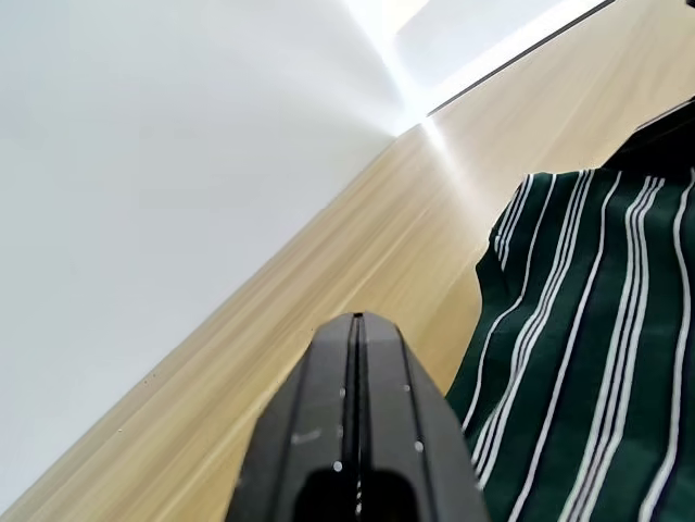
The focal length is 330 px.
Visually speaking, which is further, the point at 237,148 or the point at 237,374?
the point at 237,148

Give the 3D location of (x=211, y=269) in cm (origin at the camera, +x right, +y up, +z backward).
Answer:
(-27.7, 3.0, -64.1)

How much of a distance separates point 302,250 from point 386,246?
24.9 centimetres

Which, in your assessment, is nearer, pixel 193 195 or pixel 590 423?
pixel 590 423

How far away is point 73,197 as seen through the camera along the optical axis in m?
0.546

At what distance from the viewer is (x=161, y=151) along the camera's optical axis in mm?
591

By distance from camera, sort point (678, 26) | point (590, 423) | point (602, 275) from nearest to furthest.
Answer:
point (590, 423)
point (602, 275)
point (678, 26)

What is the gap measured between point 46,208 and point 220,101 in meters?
0.347

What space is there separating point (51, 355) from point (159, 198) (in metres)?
0.310

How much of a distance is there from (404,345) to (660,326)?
121mm

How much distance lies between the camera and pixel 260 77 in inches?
25.89

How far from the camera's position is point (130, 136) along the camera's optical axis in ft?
1.910

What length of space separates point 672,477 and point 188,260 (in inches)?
26.31

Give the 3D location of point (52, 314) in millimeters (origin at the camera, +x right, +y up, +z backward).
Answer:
(-487, -49, -531)

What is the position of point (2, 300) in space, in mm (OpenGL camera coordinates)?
(-542, -25, -501)

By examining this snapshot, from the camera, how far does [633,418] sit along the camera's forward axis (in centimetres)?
11.4

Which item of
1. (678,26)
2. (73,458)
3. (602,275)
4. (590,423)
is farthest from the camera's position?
(73,458)

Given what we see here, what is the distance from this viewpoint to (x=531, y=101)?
16.29 inches

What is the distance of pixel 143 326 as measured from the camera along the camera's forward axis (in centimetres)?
58.9

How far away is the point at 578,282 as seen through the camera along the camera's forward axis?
168 mm

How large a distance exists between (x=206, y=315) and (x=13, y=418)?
0.326m

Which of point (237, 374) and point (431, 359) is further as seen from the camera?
point (237, 374)

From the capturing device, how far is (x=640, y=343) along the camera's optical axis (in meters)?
0.131
